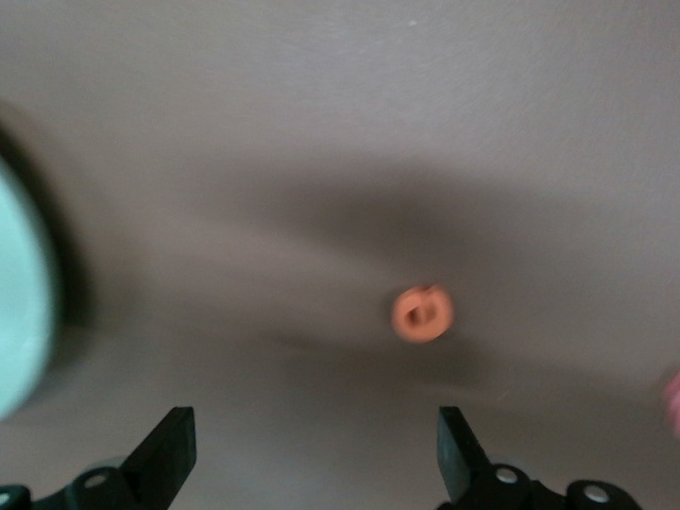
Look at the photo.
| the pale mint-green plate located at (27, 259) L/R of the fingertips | Left |
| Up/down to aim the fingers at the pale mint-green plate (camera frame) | Up |
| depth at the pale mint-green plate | 19.2 centimeters |
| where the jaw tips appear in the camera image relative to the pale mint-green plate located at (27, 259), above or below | Below |
